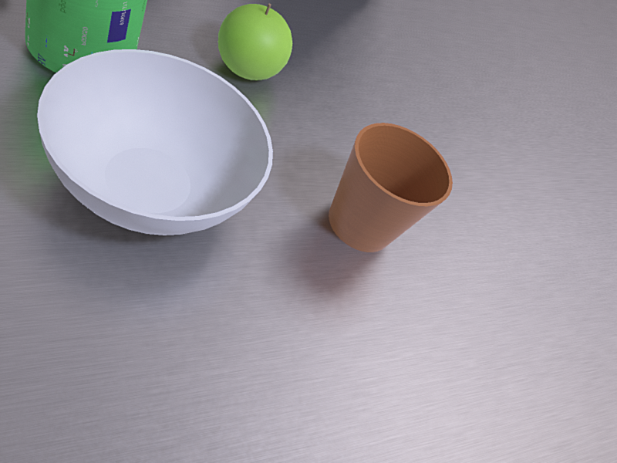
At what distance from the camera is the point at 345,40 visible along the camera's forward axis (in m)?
0.697

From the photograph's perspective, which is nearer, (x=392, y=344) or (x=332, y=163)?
(x=392, y=344)

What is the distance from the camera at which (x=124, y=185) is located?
0.458 m

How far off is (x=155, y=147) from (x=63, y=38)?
0.345 ft

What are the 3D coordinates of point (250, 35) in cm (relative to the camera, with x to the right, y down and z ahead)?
(-5.1, -17.2, 54.3)

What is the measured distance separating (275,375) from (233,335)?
1.56 inches

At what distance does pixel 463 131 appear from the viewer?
0.679 meters

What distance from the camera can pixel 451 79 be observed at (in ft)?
2.408

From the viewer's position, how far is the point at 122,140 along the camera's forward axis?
0.481m

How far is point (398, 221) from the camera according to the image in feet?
1.548

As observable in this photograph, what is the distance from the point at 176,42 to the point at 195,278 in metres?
0.260

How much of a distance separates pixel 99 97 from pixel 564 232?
0.466 m

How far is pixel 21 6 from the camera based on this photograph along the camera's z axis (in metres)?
0.535

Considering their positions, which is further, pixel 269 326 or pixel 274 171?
pixel 274 171

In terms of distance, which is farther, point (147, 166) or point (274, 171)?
point (274, 171)

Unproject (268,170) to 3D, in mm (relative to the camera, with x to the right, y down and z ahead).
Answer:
(-29, -44, 443)

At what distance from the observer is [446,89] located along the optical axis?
2.354ft
